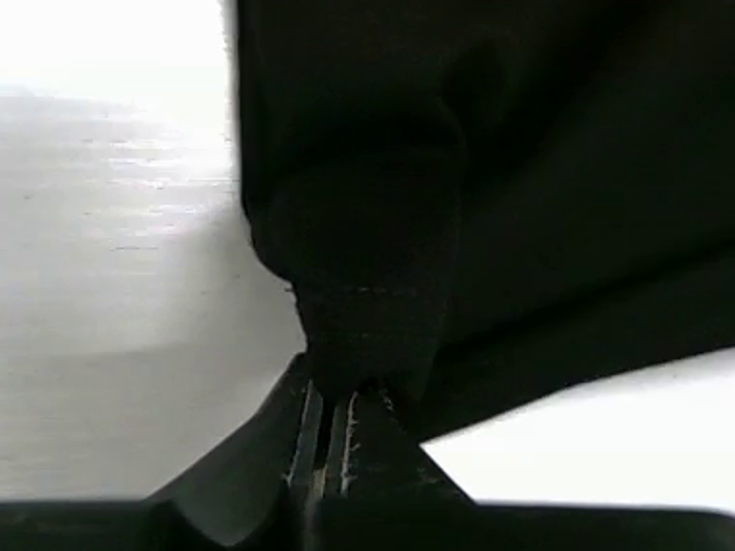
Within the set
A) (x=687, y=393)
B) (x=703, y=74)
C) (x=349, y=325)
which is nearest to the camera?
(x=349, y=325)

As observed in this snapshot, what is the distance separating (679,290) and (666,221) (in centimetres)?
2.3

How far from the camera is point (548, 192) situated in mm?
180

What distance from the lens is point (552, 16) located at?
0.163 metres

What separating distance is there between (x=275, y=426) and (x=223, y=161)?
66 millimetres

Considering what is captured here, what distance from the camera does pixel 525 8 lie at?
0.159 metres

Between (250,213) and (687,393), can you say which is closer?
(250,213)

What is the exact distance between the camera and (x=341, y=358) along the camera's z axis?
13.8cm

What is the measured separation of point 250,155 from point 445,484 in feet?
0.292

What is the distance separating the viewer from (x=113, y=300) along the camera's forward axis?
0.153m

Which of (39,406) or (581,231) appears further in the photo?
(581,231)

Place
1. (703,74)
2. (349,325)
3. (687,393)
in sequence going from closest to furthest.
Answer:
(349,325)
(703,74)
(687,393)

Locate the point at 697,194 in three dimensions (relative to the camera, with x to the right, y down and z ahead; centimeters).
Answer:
(8.8, -2.2, 20.3)

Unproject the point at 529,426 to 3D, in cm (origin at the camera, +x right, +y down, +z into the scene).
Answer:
(4.6, 4.3, 21.4)

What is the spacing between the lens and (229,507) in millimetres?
76

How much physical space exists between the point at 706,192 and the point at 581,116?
53 mm

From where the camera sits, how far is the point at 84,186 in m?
0.143

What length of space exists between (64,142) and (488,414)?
0.126 metres

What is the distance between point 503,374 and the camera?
0.653ft

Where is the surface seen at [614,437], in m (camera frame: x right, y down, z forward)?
(0.075, 0.050, 0.231)

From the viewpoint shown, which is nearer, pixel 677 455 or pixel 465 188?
pixel 465 188

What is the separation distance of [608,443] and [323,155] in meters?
0.134

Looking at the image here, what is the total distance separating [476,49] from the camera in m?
0.158
